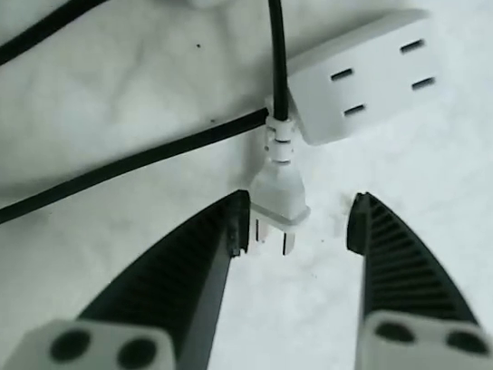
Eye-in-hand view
Of the white rectangular plastic outlet socket @ (370, 74) or the small white plastic two-prong plug @ (276, 189), which would a right-moving sweep hit last?
Answer:
the white rectangular plastic outlet socket
If you average the pixel positions of the small white plastic two-prong plug @ (276, 189) and the white rectangular plastic outlet socket @ (370, 74), is the result to the right or left of the white rectangular plastic outlet socket @ (370, 74)?
Answer:
left
If this image loads line by line from the bottom up, which of the small white plastic two-prong plug @ (276, 189) or the white rectangular plastic outlet socket @ (370, 74) appears on screen first?
Answer:
the small white plastic two-prong plug
